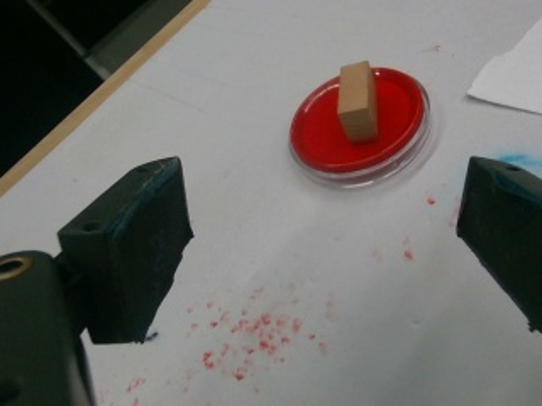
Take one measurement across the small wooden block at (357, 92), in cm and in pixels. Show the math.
Actual span ≈ 4.0 cm
Edge pixels: (357, 63), (357, 141)
Span in the image = 141 - 63 = 78 px
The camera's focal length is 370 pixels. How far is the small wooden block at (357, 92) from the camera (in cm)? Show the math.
Distance from the camera = focal length · actual span / span in the image = 370 · 4.0 / 78 = 19.0 cm
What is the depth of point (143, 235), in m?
0.080
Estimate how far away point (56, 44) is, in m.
1.371
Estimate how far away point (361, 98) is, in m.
0.174
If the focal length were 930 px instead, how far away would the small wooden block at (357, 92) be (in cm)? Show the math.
Distance from the camera = focal length · actual span / span in the image = 930 · 4.0 / 78 = 47.7 cm
